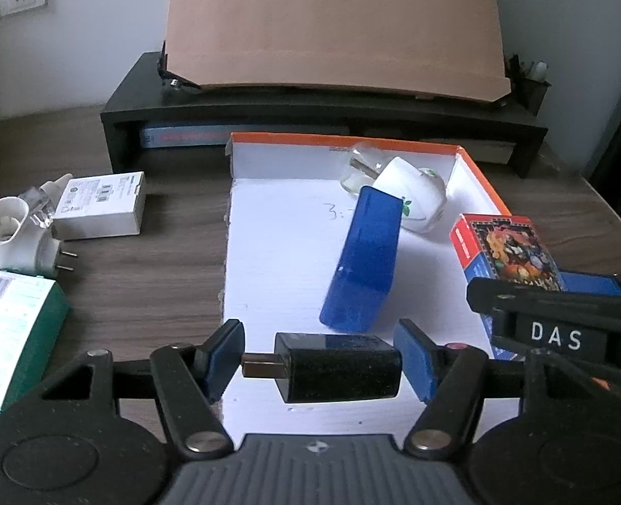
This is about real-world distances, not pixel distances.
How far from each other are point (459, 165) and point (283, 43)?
0.214 m

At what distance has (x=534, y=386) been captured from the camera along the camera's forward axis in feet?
0.238

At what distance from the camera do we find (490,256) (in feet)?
0.632

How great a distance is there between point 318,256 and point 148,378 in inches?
8.43

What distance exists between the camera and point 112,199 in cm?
28.6

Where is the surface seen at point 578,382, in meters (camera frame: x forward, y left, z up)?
(0.071, -0.064, -0.032)

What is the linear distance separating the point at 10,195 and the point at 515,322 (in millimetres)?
452

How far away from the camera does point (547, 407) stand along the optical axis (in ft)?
0.207

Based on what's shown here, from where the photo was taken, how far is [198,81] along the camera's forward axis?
31.5cm

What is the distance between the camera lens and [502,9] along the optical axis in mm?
463

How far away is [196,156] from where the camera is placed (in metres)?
0.385

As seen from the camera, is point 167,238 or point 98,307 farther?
point 167,238

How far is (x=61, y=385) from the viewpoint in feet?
0.243

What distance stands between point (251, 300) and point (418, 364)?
0.544 ft

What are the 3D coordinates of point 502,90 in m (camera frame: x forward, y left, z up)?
(0.376, -0.223, 0.188)

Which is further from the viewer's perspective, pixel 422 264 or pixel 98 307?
pixel 422 264

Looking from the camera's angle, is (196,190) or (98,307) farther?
(196,190)

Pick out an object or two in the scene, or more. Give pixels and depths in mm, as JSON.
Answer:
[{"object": "black charger", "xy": [340, 372], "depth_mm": 127}, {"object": "blue case", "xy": [365, 259], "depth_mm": 219}, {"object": "white tray", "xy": [280, 259], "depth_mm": 291}]
